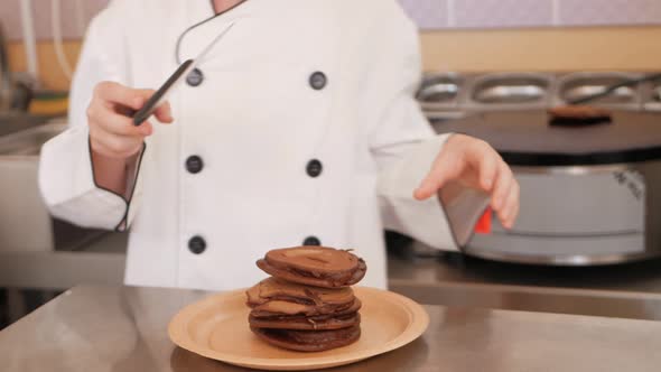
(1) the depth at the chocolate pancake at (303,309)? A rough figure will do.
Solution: 1.3 m
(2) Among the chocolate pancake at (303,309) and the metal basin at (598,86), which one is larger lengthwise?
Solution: the metal basin
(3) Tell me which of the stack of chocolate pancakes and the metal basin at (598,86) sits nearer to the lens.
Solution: the stack of chocolate pancakes
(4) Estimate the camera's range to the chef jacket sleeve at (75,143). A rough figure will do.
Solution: 1.8 m
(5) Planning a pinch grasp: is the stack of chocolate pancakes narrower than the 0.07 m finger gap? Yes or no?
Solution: no
